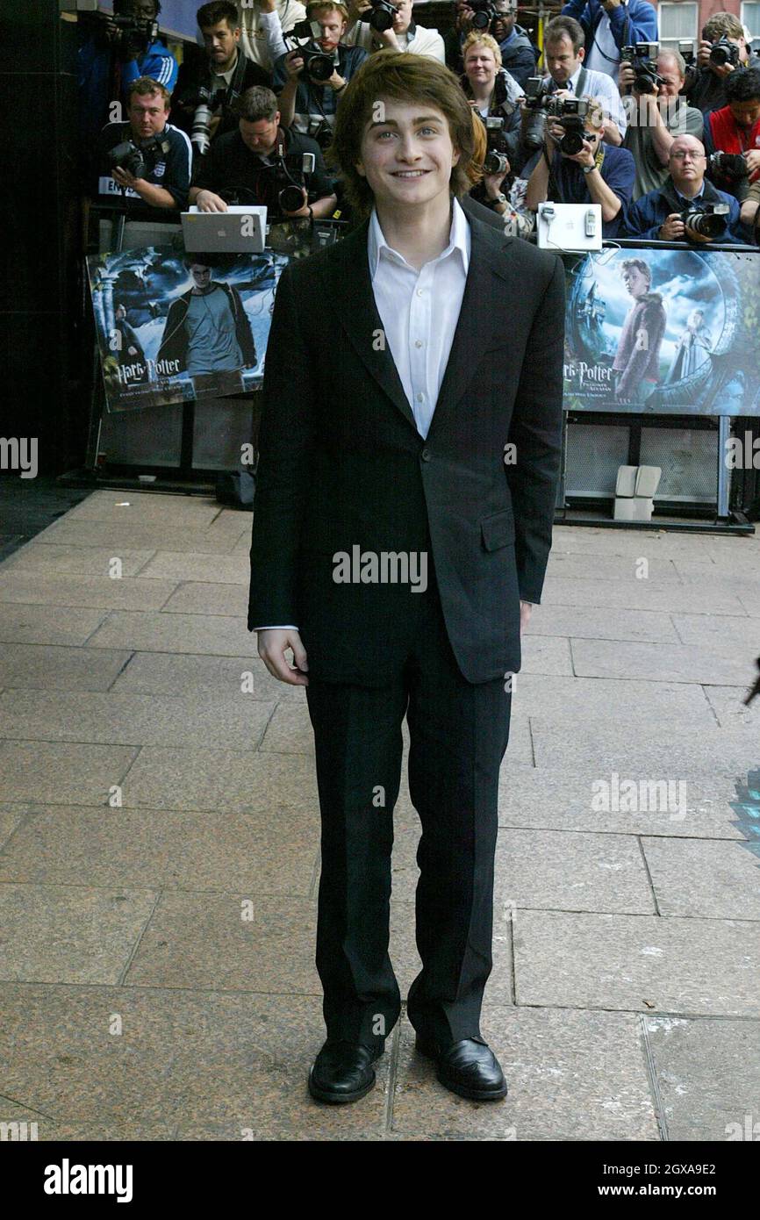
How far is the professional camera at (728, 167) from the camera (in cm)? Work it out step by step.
Opposite edges: (707, 162), (747, 169)
Real size ~ 27.2 cm
Size in pixels = sqrt((747 - 707)**2 + (169 - 162)**2) = 41 px
Focal length ~ 1500 px
Distance = focal length * real size / size in pixels = 1500 * 27.2 / 41 = 995.1 cm
